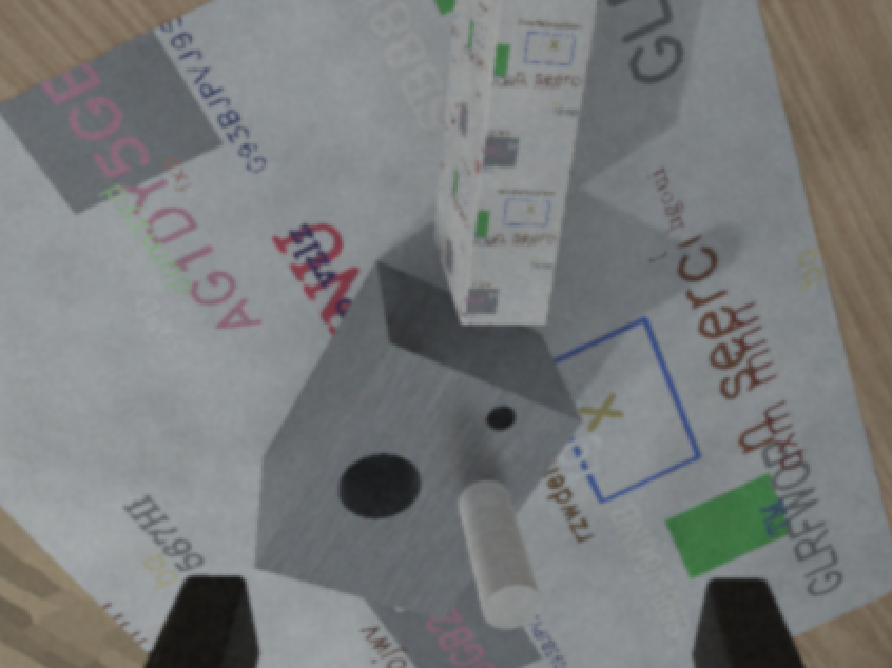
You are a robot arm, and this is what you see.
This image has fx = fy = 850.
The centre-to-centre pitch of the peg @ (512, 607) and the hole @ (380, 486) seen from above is 4.4 centimetres.
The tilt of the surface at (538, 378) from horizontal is 90°.
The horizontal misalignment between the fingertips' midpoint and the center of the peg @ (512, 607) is 14.2 centimetres.
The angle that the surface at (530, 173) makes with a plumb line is 90°.
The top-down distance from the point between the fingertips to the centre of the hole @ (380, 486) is 12.5 centimetres.
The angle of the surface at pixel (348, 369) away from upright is 0°.
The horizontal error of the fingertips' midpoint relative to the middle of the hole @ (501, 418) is 10.6 centimetres.
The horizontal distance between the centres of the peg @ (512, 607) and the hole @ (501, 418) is 4.1 centimetres.
